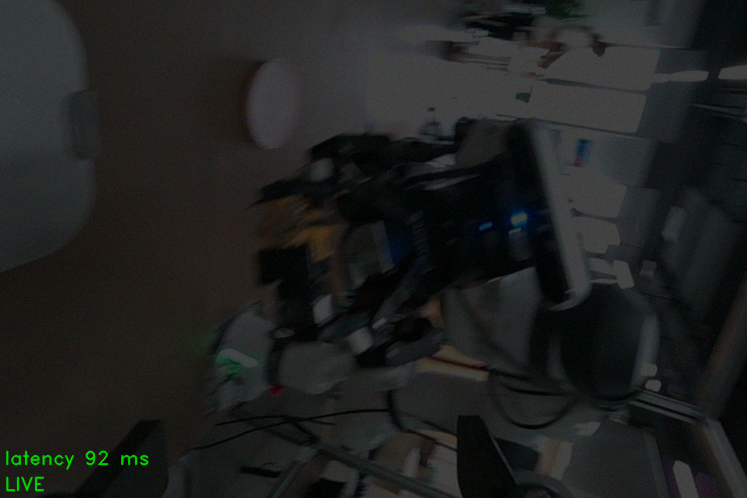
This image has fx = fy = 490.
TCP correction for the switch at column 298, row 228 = Left by 22 mm; up by 55 mm
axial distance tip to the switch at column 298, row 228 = 170 mm
